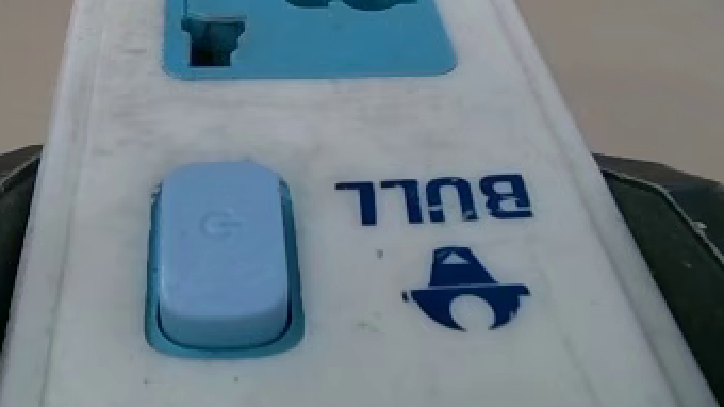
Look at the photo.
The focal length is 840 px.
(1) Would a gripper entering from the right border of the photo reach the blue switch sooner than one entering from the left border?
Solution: No
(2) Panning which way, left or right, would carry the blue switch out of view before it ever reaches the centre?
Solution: Right
